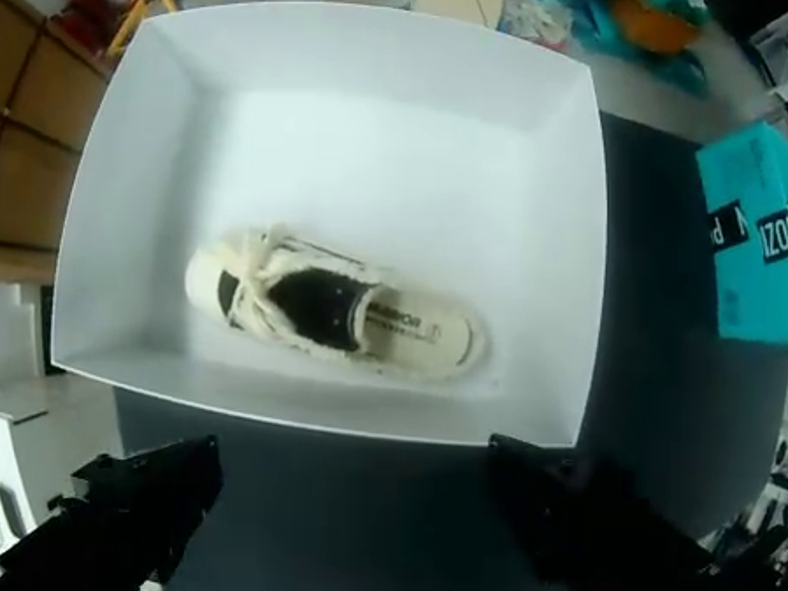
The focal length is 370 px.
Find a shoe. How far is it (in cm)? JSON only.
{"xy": [276, 284], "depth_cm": 27.2}
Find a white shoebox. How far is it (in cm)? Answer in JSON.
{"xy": [423, 144], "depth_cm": 33.9}
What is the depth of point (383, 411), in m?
0.262
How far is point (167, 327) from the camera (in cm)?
34.2
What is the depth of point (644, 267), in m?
0.344
